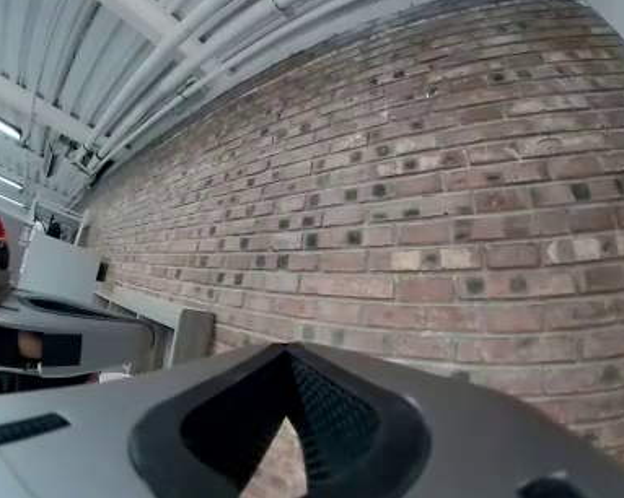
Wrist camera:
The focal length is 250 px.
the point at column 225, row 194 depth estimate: 899 millimeters
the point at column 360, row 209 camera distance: 605 millimeters
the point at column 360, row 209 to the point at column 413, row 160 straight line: 178 millimeters
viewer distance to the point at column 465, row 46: 565 millimeters
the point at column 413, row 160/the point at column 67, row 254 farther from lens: the point at column 67, row 254
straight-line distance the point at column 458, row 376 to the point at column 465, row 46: 895 millimeters
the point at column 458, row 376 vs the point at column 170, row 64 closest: the point at column 458, row 376
